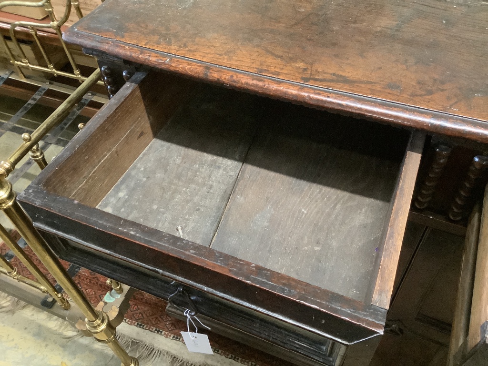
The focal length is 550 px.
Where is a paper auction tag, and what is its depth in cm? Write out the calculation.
Pixel: (197, 342)
Edges: (181, 334), (212, 351)
Apparent size = √((212 − 181)² + (351 − 334)²) = 35 px
Physical size ≈ 4.8 cm
Depth = focal length × physical size ÷ apparent size = 550 × 4.8 ÷ 35 = 75.4 cm
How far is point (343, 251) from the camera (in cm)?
65.3
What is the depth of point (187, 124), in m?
0.790
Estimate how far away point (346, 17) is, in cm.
66.9
